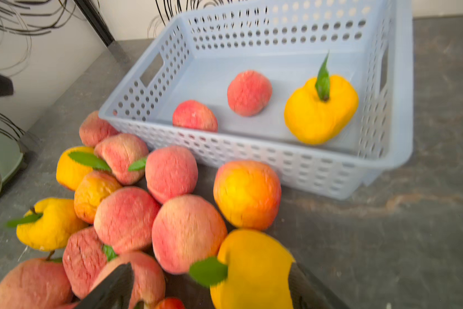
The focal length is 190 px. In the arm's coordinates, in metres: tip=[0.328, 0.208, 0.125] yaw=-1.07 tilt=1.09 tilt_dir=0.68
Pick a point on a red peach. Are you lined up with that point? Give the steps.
Red peach: at (189, 232)
Where the gripper would land, going straight down: (232, 280)
Gap right in the image: about -0.035 m
Gap up in the image: about 0.033 m
Image right, in the arm's axes = (cos(yaw), sin(yaw)) = (cos(-1.07), sin(-1.07)) = (0.480, -0.877)
Image up, in the arm's axes = (-sin(yaw), cos(yaw)) = (0.877, 0.480)
Move = gap right * image right + gap up * image up = -0.035 * (0.480, -0.877) + 0.033 * (0.877, 0.480) = (0.012, 0.047) m
Goal = tip + move = (0.328, 0.208) + (0.012, 0.047) = (0.340, 0.255) m
Length of the move = sqrt(0.012^2 + 0.047^2) = 0.049 m
Lined up (within 0.02 m)? 0.049 >= 0.02, so no
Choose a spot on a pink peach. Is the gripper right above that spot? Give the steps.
Pink peach: at (170, 163)
Where the gripper would land, going straight down: (232, 280)
Gap right in the image: about -0.063 m
Gap up in the image: about 0.104 m
Image right, in the arm's axes = (cos(yaw), sin(yaw)) = (cos(-1.07), sin(-1.07)) = (0.480, -0.877)
Image up, in the arm's axes = (-sin(yaw), cos(yaw)) = (0.877, 0.480)
Move = gap right * image right + gap up * image up = -0.063 * (0.480, -0.877) + 0.104 * (0.877, 0.480) = (0.061, 0.105) m
Goal = tip + move = (0.328, 0.208) + (0.061, 0.105) = (0.389, 0.313) m
Length of the move = sqrt(0.061^2 + 0.105^2) = 0.121 m
Lined up (within 0.02 m)? 0.121 >= 0.02, so no
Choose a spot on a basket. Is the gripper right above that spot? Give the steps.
Basket: at (274, 37)
Where the gripper would land, going straight down: (232, 280)
Gap right in the image: about 0.086 m
Gap up in the image: about 0.336 m
Image right, in the arm's axes = (cos(yaw), sin(yaw)) = (cos(-1.07), sin(-1.07)) = (0.480, -0.877)
Image up, in the arm's axes = (-sin(yaw), cos(yaw)) = (0.877, 0.480)
Move = gap right * image right + gap up * image up = 0.086 * (0.480, -0.877) + 0.336 * (0.877, 0.480) = (0.336, 0.086) m
Goal = tip + move = (0.328, 0.208) + (0.336, 0.086) = (0.664, 0.294) m
Length of the move = sqrt(0.336^2 + 0.086^2) = 0.347 m
Lined up (within 0.02 m)? 0.347 >= 0.02, so no
